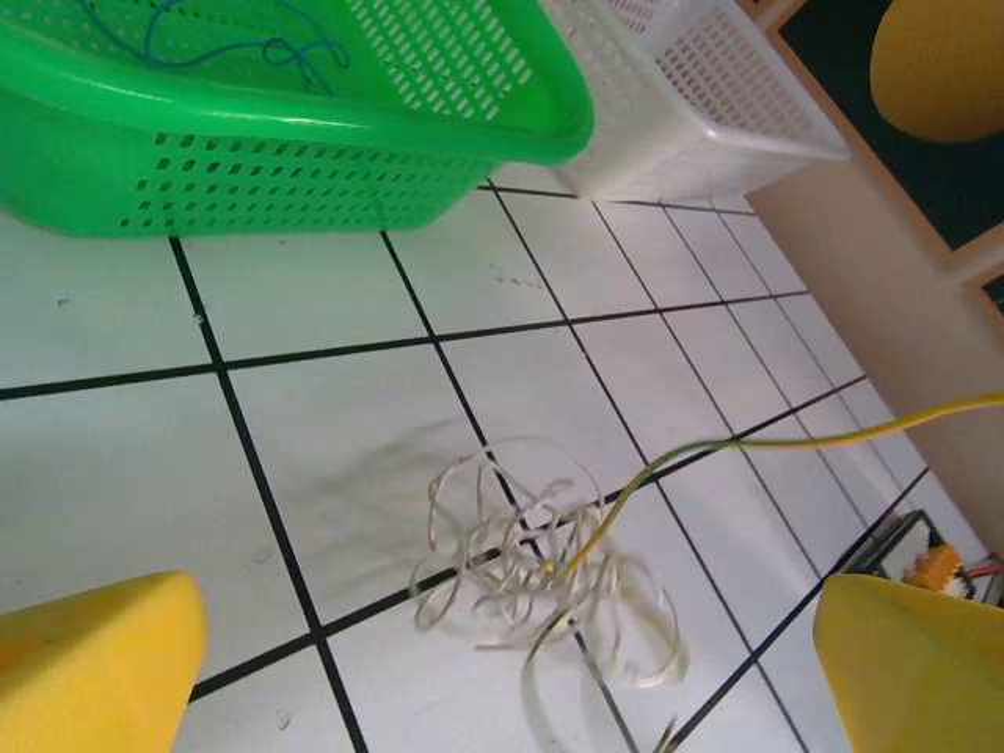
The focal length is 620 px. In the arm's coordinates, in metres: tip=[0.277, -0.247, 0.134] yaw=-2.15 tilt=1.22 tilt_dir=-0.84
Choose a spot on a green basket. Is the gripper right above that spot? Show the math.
Green basket: pixel (120, 148)
Where the gripper would land: (254, 728)
Offset right in the image ≈ -0.090 m
Offset up in the image ≈ 0.126 m
Image right, in the arm's axes = (cos(yaw), sin(yaw)) = (cos(-2.15), sin(-2.15)) = (-0.547, -0.837)
Image up, in the arm's axes = (-sin(yaw), cos(yaw)) = (0.837, -0.547)
Move = offset right * image right + offset up * image up = -0.090 * (-0.547, -0.837) + 0.126 * (0.837, -0.547) = (0.155, 0.006) m
Goal = tip + move = (0.277, -0.247) + (0.155, 0.006) = (0.432, -0.241) m
Distance to move = sqrt(0.155^2 + 0.006^2) = 0.155 m
Lined up (within 0.02 m)? 0.155 >= 0.02, so no
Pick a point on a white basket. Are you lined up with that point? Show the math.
White basket: pixel (639, 50)
Where the gripper would land: (254, 728)
Offset right in the image ≈ 0.098 m
Offset up in the image ≈ 0.332 m
Image right, in the arm's axes = (cos(yaw), sin(yaw)) = (cos(-2.15), sin(-2.15)) = (-0.547, -0.837)
Image up, in the arm's axes = (-sin(yaw), cos(yaw)) = (0.837, -0.547)
Move = offset right * image right + offset up * image up = 0.098 * (-0.547, -0.837) + 0.332 * (0.837, -0.547) = (0.224, -0.264) m
Goal = tip + move = (0.277, -0.247) + (0.224, -0.264) = (0.501, -0.511) m
Distance to move = sqrt(0.224^2 + (-0.264)^2) = 0.346 m
Lined up (within 0.02 m)? 0.346 >= 0.02, so no
